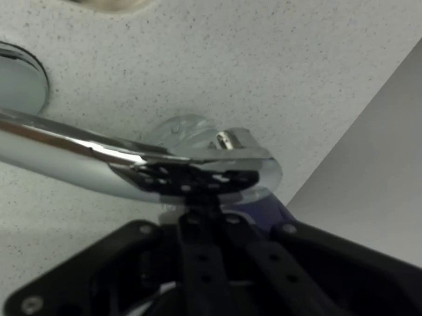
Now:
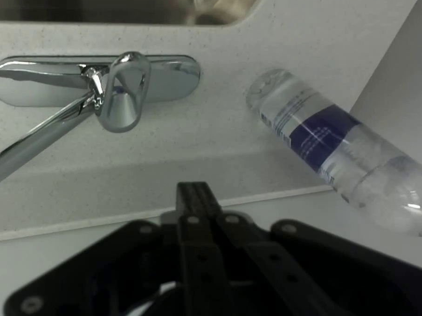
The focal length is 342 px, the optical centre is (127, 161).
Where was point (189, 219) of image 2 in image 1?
on the gripper
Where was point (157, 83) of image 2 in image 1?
out of view
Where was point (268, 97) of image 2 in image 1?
hidden
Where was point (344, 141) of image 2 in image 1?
hidden
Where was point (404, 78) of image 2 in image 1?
[366, 166]
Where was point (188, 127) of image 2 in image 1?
[34, 181]
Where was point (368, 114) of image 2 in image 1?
[313, 205]
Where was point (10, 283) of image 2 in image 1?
out of view
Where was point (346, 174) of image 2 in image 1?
out of view
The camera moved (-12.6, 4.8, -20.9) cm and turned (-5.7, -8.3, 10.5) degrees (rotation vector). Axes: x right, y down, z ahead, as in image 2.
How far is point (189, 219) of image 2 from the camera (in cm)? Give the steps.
In image 1: it moves with the camera, so can't triangulate
Estimated depth ~ 12.8 cm
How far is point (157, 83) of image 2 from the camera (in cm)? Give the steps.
In image 1: out of view, so can't triangulate
Estimated depth ~ 43.7 cm
